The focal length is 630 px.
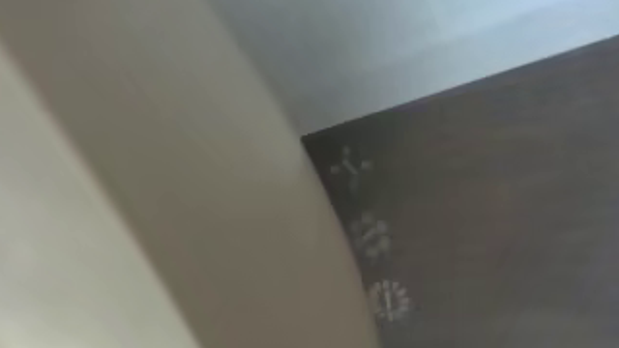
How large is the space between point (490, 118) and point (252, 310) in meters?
0.08

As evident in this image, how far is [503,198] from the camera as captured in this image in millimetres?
125

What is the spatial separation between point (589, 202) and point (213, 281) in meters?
0.09

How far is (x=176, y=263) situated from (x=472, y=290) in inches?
3.66

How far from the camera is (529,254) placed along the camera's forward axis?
12.5cm

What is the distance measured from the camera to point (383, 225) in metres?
0.14

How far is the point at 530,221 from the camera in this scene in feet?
0.41

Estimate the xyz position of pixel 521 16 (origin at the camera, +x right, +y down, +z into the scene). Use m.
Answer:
(0.039, -0.029, 0.114)

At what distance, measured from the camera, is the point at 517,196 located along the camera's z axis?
0.405ft

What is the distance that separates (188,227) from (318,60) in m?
0.08

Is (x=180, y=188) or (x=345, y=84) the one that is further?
(x=345, y=84)

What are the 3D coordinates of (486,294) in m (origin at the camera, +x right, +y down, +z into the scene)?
(0.038, 0.026, 0.132)

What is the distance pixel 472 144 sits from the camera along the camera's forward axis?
0.12 m

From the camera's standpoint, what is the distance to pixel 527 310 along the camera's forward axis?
0.13 m

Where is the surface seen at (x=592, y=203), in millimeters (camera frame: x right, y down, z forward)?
(55, 6, 117)

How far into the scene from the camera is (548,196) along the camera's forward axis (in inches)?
4.75

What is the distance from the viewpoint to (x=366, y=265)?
0.14 metres

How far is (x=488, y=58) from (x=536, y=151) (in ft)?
0.07
